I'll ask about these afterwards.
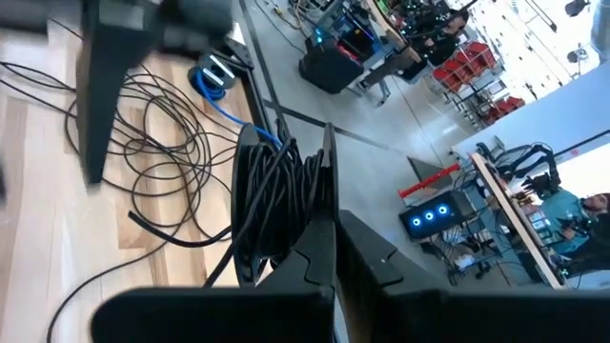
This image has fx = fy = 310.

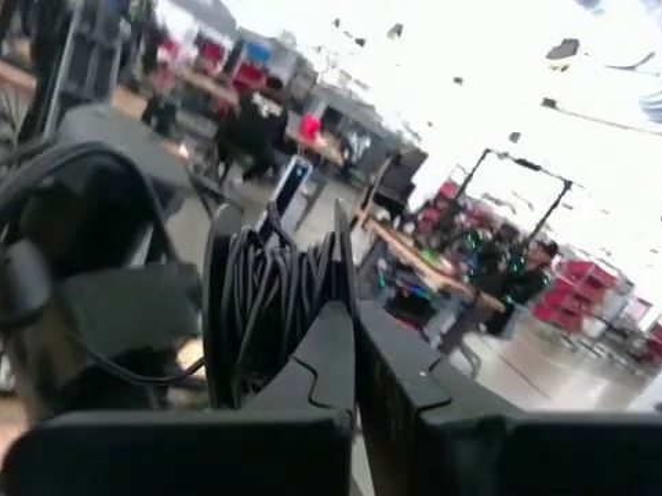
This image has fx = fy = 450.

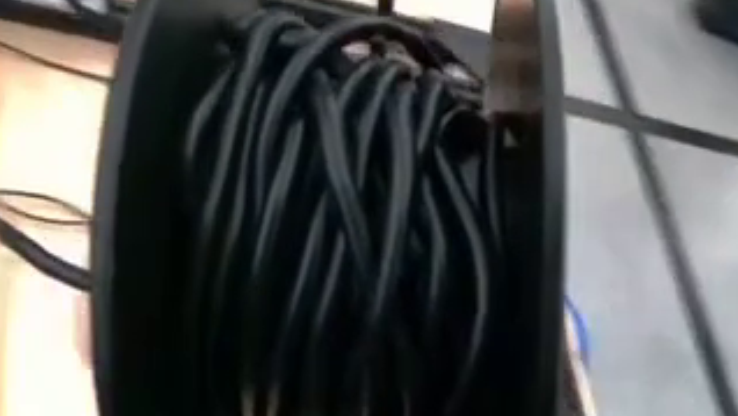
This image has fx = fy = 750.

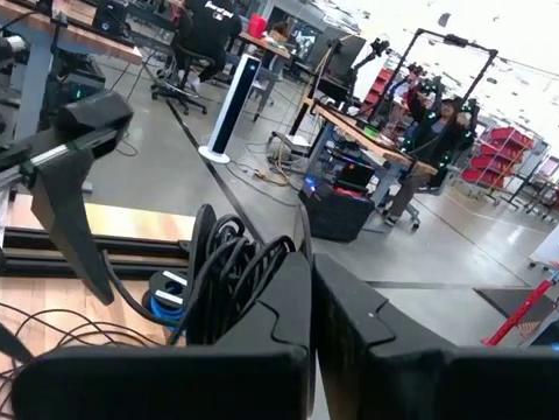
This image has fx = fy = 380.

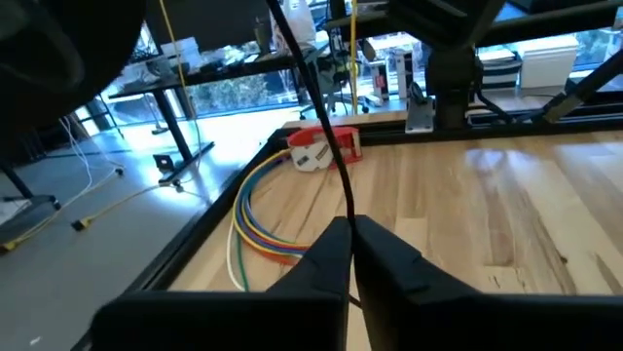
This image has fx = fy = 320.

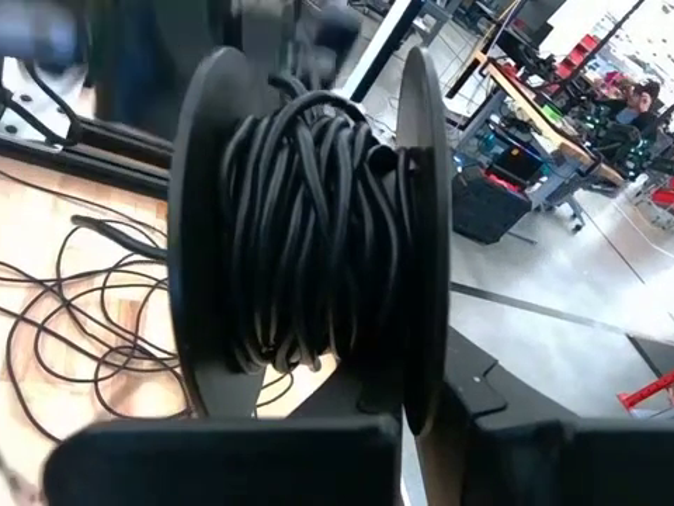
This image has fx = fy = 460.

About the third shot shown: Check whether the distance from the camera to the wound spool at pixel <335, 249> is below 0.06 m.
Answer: Nope.
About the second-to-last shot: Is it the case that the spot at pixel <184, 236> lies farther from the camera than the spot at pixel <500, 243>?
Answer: Yep.
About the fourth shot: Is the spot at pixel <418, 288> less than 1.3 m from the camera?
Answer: Nope.
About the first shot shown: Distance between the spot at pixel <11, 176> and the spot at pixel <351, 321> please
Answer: 0.32 m.
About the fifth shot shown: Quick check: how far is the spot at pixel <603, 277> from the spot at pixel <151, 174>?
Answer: 3.21 m.
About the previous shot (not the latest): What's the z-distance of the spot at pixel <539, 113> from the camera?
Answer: 0.53 m.
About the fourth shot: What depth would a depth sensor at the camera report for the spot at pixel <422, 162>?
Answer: 3.33 m.
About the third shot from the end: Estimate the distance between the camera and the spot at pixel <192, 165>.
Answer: 3.09 m.
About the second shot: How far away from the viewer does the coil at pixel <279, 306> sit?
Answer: 0.11 m.
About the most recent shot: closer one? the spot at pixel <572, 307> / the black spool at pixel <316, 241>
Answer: The black spool at pixel <316, 241>.
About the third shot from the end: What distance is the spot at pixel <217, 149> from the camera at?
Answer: 3.42 m.
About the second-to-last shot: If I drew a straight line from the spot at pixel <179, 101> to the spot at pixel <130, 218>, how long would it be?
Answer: 1.73 m.
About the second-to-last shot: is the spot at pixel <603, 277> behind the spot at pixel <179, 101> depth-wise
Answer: Nope.
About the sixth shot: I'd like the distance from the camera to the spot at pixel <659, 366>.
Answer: 3.00 m.
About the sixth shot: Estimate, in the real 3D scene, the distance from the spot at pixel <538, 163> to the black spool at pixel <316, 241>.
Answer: 3.10 m.
